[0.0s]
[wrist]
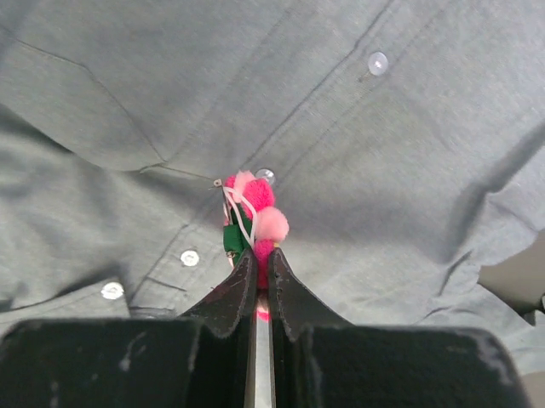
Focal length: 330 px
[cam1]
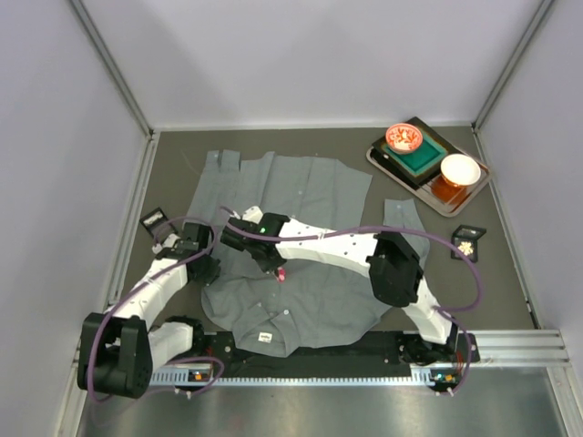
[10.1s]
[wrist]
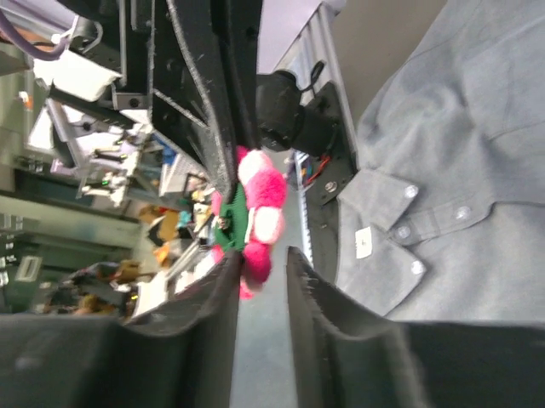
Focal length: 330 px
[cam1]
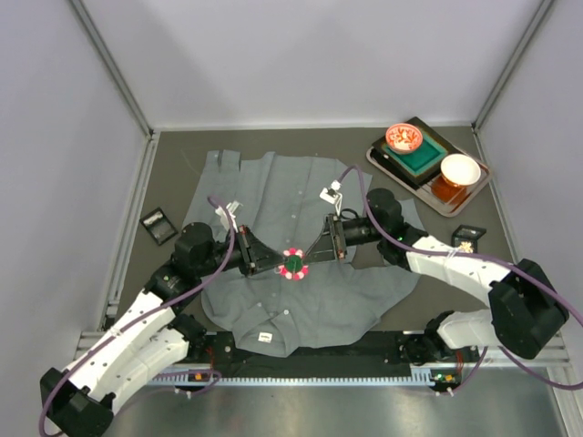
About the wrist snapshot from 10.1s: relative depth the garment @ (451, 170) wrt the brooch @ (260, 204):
183 mm
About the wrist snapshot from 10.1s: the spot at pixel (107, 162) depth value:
2897 mm
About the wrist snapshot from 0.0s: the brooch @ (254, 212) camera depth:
140 mm
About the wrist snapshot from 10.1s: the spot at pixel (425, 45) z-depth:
355 mm
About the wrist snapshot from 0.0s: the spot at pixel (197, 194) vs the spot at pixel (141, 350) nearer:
the spot at pixel (141, 350)
